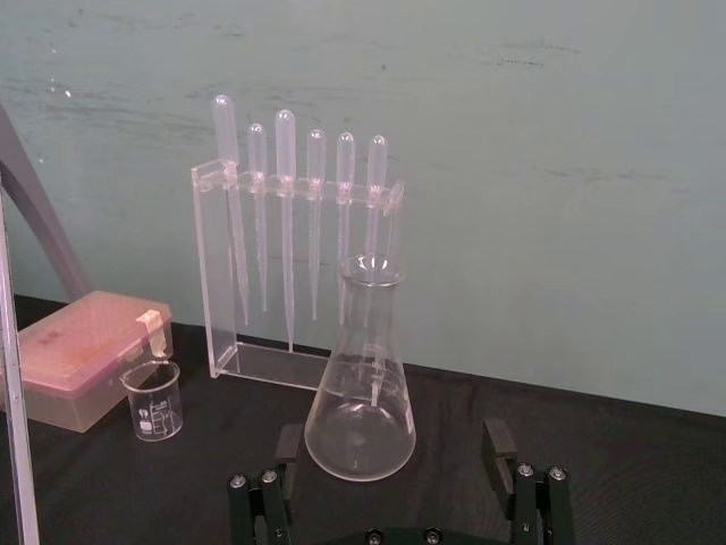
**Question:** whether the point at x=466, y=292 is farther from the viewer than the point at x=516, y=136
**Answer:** Yes.

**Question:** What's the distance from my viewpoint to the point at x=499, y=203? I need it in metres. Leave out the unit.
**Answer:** 0.614

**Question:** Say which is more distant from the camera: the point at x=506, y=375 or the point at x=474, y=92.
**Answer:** point at x=506, y=375

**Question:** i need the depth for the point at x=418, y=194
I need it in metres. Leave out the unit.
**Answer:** 0.633

